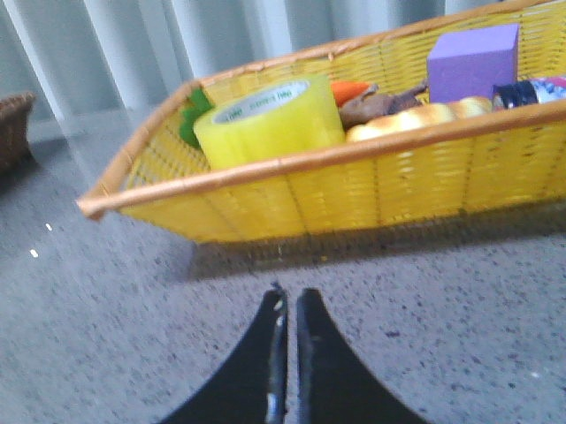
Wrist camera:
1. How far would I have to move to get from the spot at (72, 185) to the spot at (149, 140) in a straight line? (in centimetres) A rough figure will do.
About 17 cm.
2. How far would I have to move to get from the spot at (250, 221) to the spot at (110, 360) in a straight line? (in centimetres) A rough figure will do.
About 10 cm.
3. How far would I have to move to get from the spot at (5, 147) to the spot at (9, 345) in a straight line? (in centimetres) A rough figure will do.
About 35 cm.
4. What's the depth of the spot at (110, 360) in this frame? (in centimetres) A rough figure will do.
About 22 cm.
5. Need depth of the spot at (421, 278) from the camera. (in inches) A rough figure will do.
About 9 in.
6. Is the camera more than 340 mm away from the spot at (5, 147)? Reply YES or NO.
YES.
